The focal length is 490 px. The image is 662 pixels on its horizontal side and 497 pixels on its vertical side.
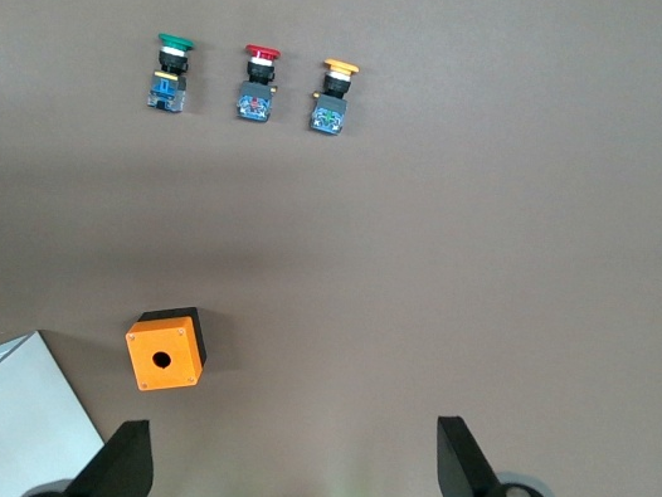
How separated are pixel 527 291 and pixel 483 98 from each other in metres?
0.26

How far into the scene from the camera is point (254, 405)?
673 mm

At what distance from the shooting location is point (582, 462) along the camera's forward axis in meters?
0.72

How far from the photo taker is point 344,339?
649 millimetres

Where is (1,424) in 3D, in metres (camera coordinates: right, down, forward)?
(-0.350, 0.188, 0.509)

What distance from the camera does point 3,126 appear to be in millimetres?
555

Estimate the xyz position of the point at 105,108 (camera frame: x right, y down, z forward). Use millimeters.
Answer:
(-260, -161, 555)

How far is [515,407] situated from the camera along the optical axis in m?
0.69

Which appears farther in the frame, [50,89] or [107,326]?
[107,326]

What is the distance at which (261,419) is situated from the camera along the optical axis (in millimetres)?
680

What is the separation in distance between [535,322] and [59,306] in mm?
625

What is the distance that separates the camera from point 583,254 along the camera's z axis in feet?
2.06

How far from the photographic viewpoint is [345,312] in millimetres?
638

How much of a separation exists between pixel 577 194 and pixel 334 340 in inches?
14.15

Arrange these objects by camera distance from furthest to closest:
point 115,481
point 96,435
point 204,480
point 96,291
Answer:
1. point 204,480
2. point 96,435
3. point 96,291
4. point 115,481

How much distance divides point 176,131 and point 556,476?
0.73 m

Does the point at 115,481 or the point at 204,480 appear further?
the point at 204,480

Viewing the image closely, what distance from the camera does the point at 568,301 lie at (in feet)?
2.12

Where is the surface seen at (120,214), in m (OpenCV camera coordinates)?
(-0.257, -0.041, 0.590)

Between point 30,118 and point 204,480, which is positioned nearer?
point 30,118

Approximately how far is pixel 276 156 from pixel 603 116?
393mm

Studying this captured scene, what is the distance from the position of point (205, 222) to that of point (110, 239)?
12.2 centimetres

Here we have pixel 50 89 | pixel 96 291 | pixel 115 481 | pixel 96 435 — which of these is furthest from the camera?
pixel 96 435
